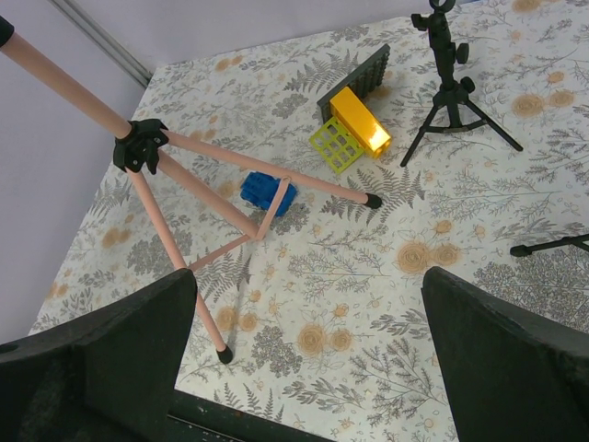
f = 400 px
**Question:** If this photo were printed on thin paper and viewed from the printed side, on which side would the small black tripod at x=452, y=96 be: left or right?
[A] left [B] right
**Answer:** [B]

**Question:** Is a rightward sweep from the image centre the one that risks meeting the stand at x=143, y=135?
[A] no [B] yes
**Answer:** [A]

